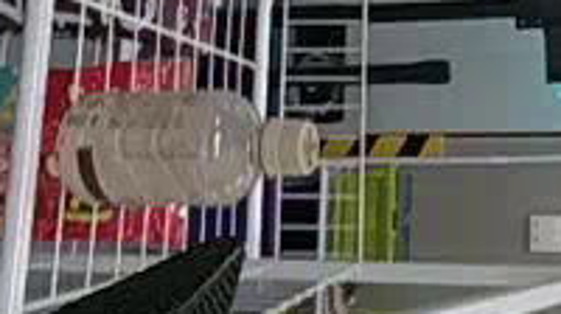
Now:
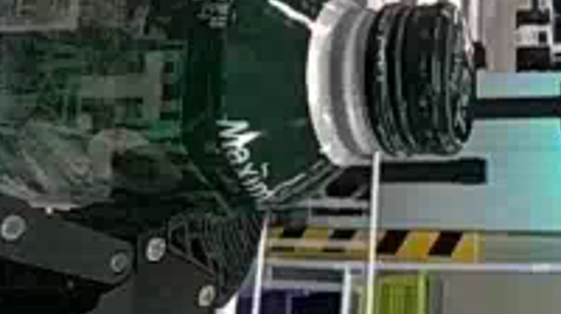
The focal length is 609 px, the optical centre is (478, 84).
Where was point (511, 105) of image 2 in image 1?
[468, 7]
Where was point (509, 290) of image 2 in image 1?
[471, 183]
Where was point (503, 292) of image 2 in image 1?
[466, 185]
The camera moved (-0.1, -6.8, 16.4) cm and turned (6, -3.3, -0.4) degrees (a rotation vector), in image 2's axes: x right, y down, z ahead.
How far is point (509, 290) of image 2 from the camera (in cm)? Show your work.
Same point in image 1: (471, 183)
Lens distortion: small
With the camera's turn undone = (471, 183) rotated by (-6, 3.3, 0.4) degrees = (505, 250)
Parallax in y = 250 - 290 = -40 px
Pixels from centre = 250 - 84 = 166 px
Depth = (focal length × move down - pixels from centre × move ahead) / parallax = (609 × (-6.8) - 166 × 16.4) / (-40) = (-4141.2 - 2722.4) / (-40) = -6863.6 / (-40) = 171.6 cm
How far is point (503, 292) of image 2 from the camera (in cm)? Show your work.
Same point in image 1: (466, 185)
Lens distortion: small
With the camera's turn undone = (466, 185) rotated by (-6, 3.3, 0.4) degrees = (500, 252)
Parallax in y = 252 - 292 = -40 px
Pixels from centre = 252 - 84 = 168 px
Depth = (focal length × move down - pixels from centre × move ahead) / parallax = (609 × (-6.8) - 168 × 16.4) / (-40) = (-4141.2 - 2755.2) / (-40) = -6896.4 / (-40) = 172.4 cm
